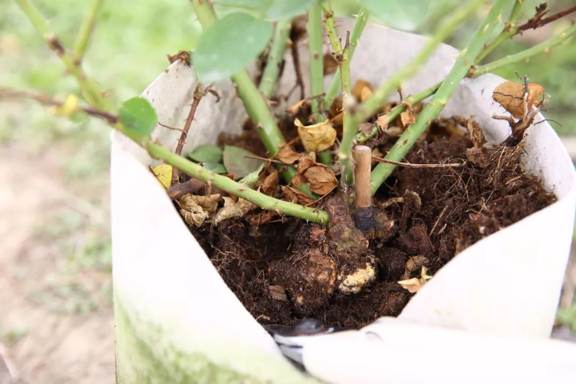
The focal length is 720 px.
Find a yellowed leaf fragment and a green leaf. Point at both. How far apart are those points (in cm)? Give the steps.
Yellowed leaf fragment: at (517, 96), depth: about 51.9 cm
Green leaf: at (230, 46), depth: about 40.9 cm
Offset across the image: about 19.9 cm
Depth offset = 51.9 - 40.9 = 11.0 cm
Total distance = sqrt(offset across the image^2 + depth offset^2) = sqrt(19.9^2 + 11.0^2) = 22.7 cm
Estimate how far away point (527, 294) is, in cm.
43.2
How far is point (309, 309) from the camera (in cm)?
50.0
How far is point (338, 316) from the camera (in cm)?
50.5
